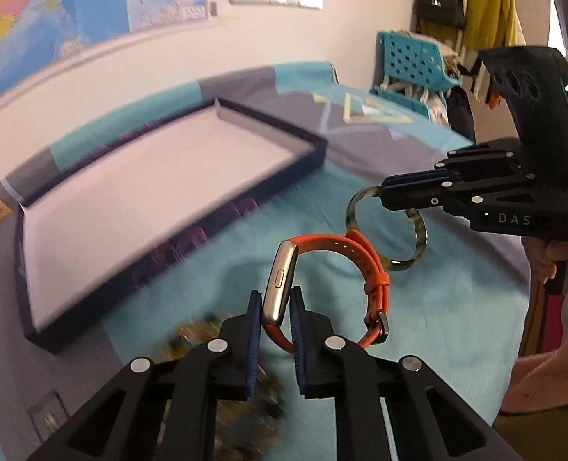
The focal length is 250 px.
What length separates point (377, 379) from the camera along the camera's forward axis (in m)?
0.064

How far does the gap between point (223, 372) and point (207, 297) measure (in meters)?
0.090

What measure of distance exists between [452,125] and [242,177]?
109.4 centimetres

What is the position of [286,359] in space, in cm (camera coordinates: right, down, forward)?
(0.2, 7.2, 12.7)

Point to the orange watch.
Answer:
(336,255)

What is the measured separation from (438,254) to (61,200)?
381 millimetres

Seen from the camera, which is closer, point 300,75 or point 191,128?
point 191,128

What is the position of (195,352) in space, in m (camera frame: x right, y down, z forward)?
(-0.028, 0.039, 0.070)

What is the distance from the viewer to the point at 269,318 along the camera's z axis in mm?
101

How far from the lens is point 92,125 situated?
0.836 feet

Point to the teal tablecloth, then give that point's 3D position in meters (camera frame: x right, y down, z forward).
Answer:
[456,294], at (0.132, 0.048, 0.155)

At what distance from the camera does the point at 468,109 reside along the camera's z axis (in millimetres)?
887

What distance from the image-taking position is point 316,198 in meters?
0.217

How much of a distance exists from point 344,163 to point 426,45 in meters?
0.688

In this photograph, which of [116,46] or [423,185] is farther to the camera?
[116,46]

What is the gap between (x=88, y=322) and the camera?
12.1 cm

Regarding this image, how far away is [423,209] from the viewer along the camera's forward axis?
216 millimetres

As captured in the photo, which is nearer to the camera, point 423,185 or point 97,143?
point 423,185

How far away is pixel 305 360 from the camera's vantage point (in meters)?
0.070
